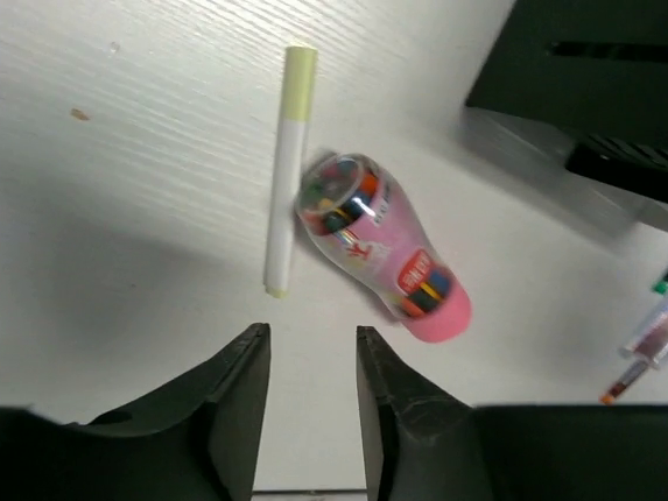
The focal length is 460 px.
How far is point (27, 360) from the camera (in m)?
0.216
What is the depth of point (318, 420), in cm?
31.7
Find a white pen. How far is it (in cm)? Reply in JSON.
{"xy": [285, 175], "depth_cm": 22.4}
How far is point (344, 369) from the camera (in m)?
0.304
